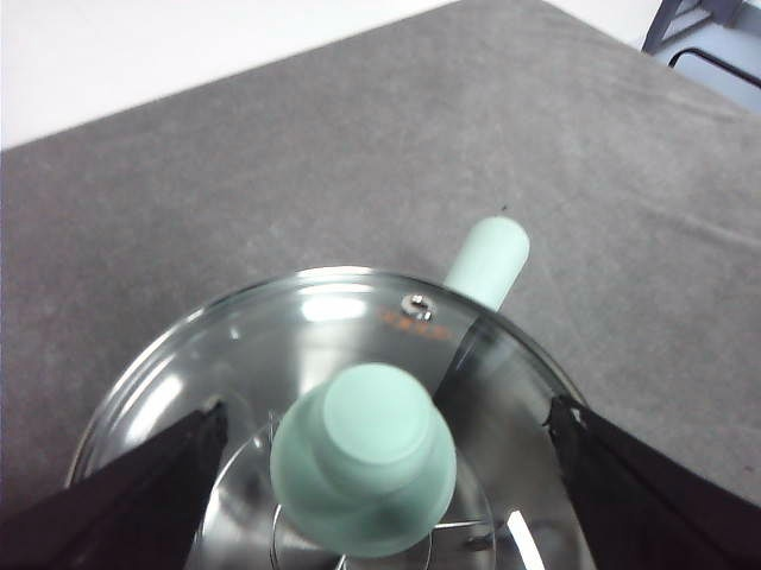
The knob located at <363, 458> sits 0.012 meters from the gripper's fingertips.
